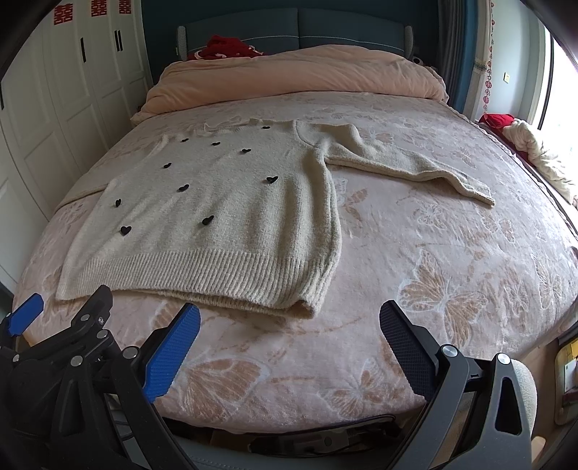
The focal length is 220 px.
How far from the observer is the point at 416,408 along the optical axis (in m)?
0.151

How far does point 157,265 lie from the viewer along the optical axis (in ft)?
0.846

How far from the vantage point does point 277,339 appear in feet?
0.679

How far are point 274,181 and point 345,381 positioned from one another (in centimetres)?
30.7

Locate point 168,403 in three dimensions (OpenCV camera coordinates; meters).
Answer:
(-0.123, 0.161, 0.160)

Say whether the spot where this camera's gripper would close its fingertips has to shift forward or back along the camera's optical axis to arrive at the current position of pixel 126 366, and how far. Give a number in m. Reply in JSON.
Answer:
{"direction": "back", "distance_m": 0.075}

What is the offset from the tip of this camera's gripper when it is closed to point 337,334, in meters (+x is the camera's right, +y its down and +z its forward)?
(0.047, 0.053, 0.079)

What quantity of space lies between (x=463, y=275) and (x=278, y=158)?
379 mm

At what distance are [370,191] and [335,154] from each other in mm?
115

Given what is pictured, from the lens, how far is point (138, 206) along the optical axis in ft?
1.125

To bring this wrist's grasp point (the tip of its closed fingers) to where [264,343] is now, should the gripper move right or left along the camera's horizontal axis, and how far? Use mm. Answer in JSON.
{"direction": "left", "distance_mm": 26}

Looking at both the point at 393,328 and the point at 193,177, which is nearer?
the point at 393,328

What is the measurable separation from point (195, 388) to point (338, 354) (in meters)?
0.145

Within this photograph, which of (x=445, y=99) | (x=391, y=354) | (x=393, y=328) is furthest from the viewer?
(x=445, y=99)

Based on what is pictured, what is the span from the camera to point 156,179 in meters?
0.402

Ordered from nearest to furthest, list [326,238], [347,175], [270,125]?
1. [326,238]
2. [347,175]
3. [270,125]

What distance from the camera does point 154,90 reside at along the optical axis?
0.785 m

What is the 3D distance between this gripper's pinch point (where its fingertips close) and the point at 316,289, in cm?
8.8

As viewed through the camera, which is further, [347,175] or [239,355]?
[347,175]

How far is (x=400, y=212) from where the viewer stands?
0.318m

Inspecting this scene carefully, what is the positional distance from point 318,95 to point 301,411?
1.032 metres

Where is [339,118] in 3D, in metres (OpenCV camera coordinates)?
(0.155, -0.391, 0.603)

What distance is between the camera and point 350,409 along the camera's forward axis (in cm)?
16.0

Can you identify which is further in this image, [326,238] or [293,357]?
[326,238]

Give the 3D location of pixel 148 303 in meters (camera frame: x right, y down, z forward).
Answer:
(-0.172, 0.072, 0.228)

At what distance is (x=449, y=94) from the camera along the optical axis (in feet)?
3.674

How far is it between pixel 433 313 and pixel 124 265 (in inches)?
16.08
